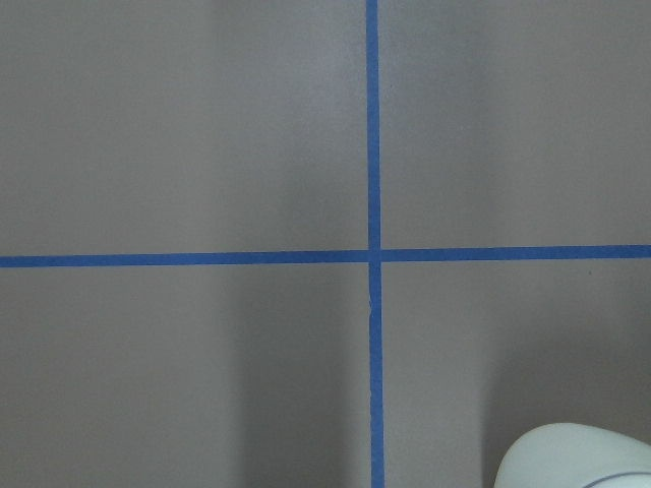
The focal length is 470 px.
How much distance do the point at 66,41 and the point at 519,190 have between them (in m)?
0.427

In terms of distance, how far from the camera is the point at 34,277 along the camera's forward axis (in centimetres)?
41.8

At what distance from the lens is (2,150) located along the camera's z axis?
43.5 cm

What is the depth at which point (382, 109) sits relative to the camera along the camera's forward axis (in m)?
0.393

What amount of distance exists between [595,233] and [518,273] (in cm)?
6.6

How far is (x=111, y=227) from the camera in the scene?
413 mm

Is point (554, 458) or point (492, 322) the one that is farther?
point (492, 322)

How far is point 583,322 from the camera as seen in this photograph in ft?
1.174

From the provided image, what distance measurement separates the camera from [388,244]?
1.252 feet

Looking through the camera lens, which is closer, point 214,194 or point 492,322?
point 492,322

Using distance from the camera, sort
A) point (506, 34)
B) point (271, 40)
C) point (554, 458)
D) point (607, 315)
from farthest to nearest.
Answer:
point (271, 40) → point (506, 34) → point (607, 315) → point (554, 458)

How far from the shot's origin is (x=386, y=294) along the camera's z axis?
37.8 centimetres

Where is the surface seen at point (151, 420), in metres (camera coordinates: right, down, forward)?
(-0.147, 0.149, 0.392)

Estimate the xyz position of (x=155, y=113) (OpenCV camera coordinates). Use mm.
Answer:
(-153, -115, 419)

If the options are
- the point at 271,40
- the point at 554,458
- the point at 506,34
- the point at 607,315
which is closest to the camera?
the point at 554,458

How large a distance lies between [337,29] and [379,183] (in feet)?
0.459

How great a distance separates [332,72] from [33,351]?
356 mm

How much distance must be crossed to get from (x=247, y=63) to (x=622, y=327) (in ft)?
1.217

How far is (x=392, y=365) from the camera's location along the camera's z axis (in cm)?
37.2

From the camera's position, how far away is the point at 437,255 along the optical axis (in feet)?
1.232

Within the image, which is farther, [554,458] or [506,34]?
[506,34]

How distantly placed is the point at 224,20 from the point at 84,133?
16.2cm

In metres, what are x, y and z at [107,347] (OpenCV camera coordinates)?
(-0.188, 0.090, 0.403)
